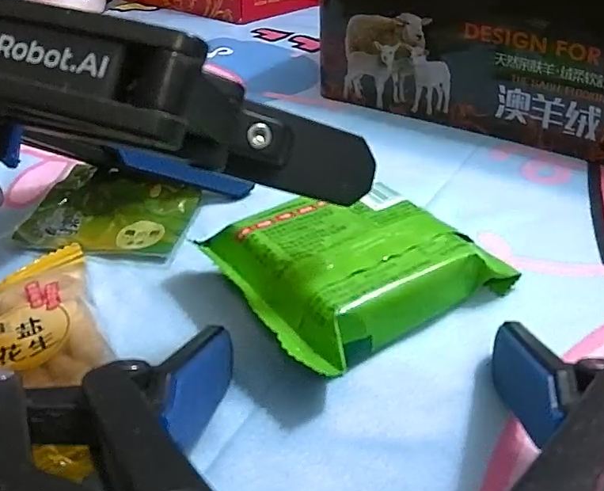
Would you say the surface at (340, 464) lies more than 6.3 cm from where the camera is? (Y/N)
Y

Is the surface at (76, 30) further away from the camera than the surface at (99, 329)? (Y/N)
N

From this vantage point, how far off is the surface at (205, 222), in centimetres?
Approximately 21.6 cm.

How far away from the viewer does the surface at (443, 239) sit, in centimetres?
The surface at (443, 239) sits about 16.9 cm away.

